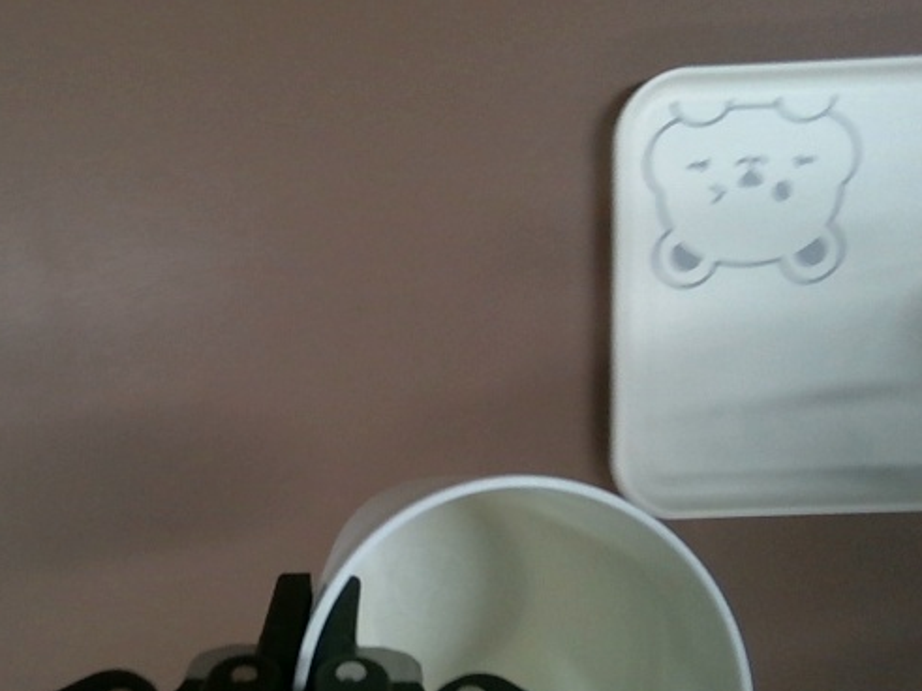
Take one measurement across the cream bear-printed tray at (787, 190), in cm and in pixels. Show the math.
Real size ≈ 22.3 cm
Edges: (783, 64), (783, 513)
Size in pixels = 513 - 64 = 449 px
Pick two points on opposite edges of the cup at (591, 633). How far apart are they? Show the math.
Real size ≈ 8.7 cm
Edges: (322, 587), (746, 660)
Size in pixels = sqrt((746 - 322)^2 + (660 - 587)^2) = 430 px
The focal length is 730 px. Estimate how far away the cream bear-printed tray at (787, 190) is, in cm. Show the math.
Depth = focal length * real size / size in pixels = 730 * 22.3 / 449 = 36.3 cm
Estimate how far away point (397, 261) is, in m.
0.369
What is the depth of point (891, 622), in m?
0.387
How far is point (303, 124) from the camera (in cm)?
36.0
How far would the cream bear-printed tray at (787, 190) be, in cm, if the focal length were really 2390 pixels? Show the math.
Depth = focal length * real size / size in pixels = 2390 * 22.3 / 449 = 118.7 cm
